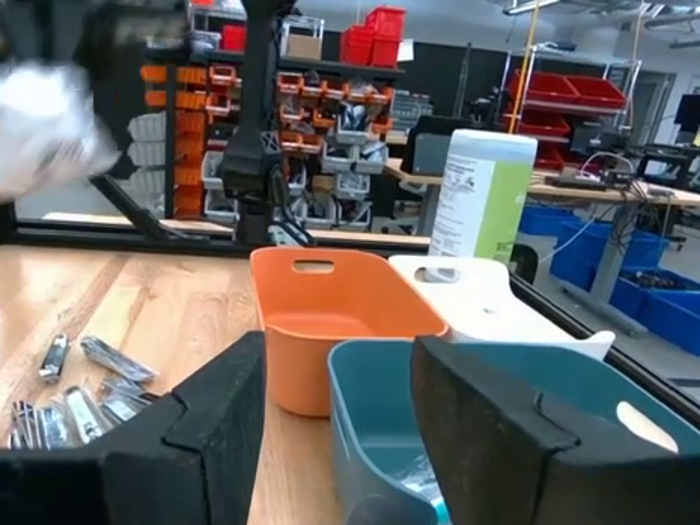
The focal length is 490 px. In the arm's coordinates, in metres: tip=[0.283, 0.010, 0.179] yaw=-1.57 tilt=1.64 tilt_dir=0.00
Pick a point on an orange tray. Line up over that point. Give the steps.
Orange tray: pixel (327, 289)
Where the gripper would land: below the picture
Error right in the picture ≈ 0.042 m
Error up in the picture ≈ 0.416 m
Picture right, in the arm's axes = (cos(yaw), sin(yaw)) = (cos(-1.57), sin(-1.57)) = (0.001, -1.000)
Picture up, in the arm's axes = (-sin(yaw), cos(yaw)) = (1.000, 0.001)
Move = error right × picture right + error up × picture up = 0.042 × (0.001, -1.000) + 0.416 × (1.000, 0.001) = (0.416, -0.042) m
Target = tip + move = (0.283, 0.010) + (0.416, -0.042) = (0.699, -0.032) m
Length of the move = √(0.416² + (-0.042)²) = 0.418 m
Lined up before the move (within 0.02 m)? 0.418 ≥ 0.02, so no
